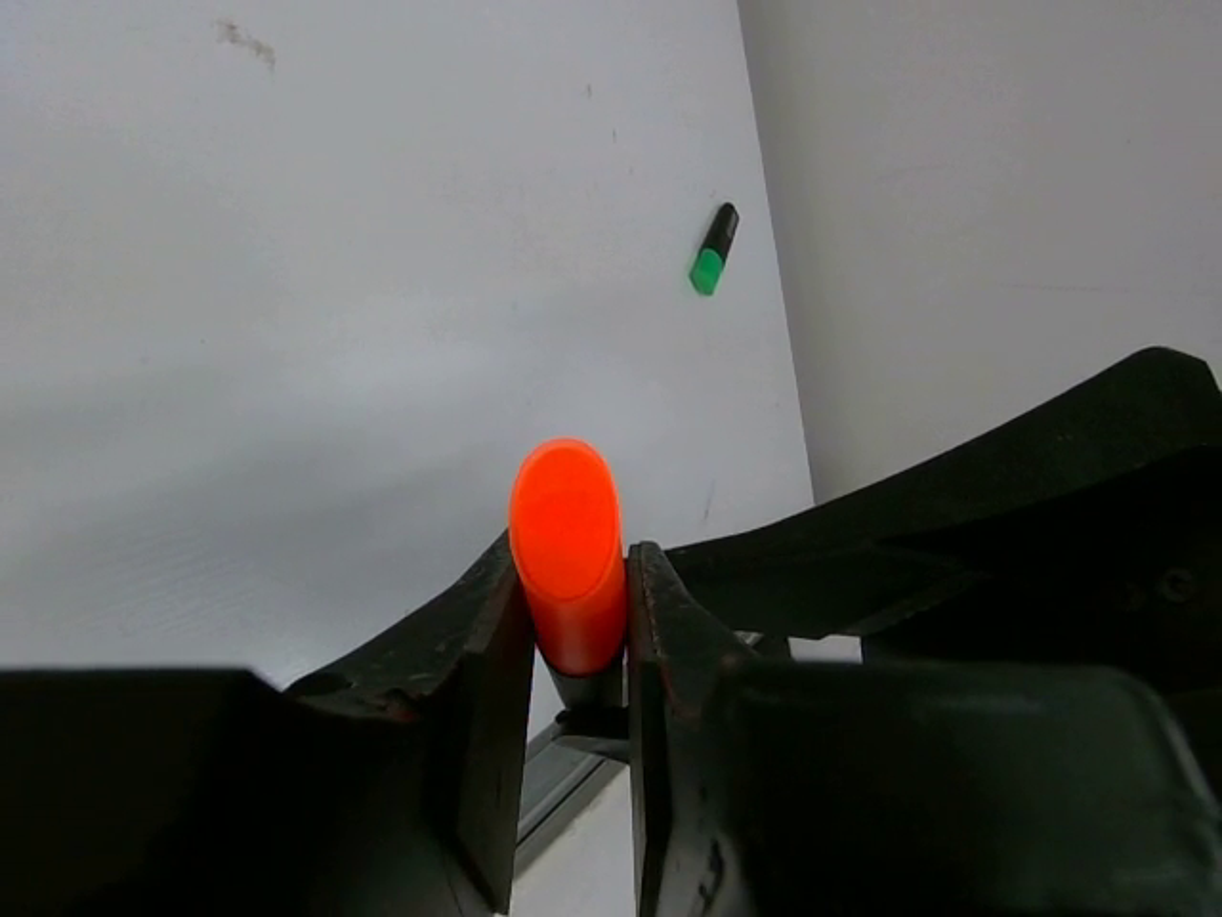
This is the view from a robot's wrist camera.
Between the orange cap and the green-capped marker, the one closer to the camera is the orange cap.
